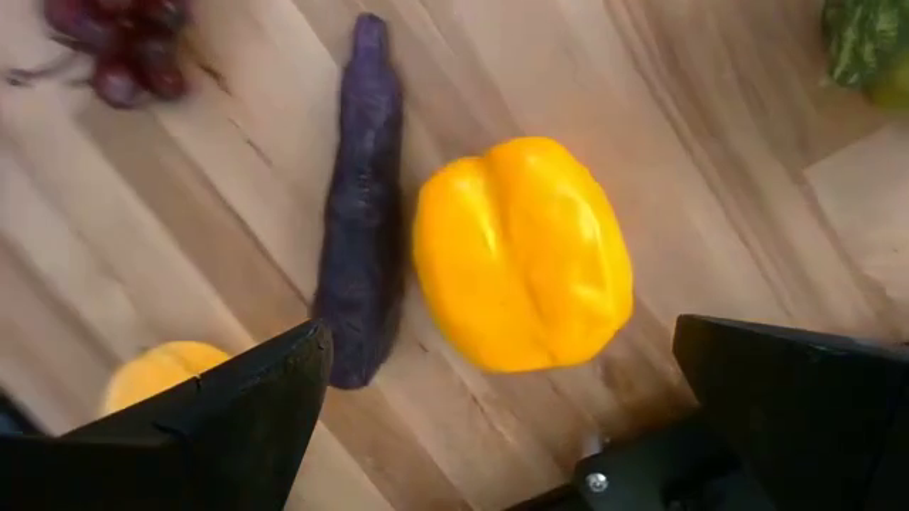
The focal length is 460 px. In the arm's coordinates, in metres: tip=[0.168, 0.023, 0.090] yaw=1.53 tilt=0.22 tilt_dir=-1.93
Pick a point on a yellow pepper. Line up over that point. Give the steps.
Yellow pepper: at (524, 254)
Where the gripper would land: (522, 280)
Offset right in the picture ≈ 0.001 m
Offset up in the picture ≈ 0.008 m
Picture right, in the arm's axes = (cos(yaw), sin(yaw)) = (cos(1.53), sin(1.53)) = (0.041, 0.999)
Picture up, in the arm's axes = (-sin(yaw), cos(yaw)) = (-0.999, 0.041)
Move = offset right × picture right + offset up × picture up = 0.001 × (0.041, 0.999) + 0.008 × (-0.999, 0.041) = (-0.008, 0.001) m
Goal = tip + move = (0.168, 0.023) + (-0.008, 0.001) = (0.160, 0.024) m
Distance to move = √((-0.008)² + 0.001²) = 0.008 m
Lined up before the move (within 0.02 m)? 0.008 < 0.02, so yes
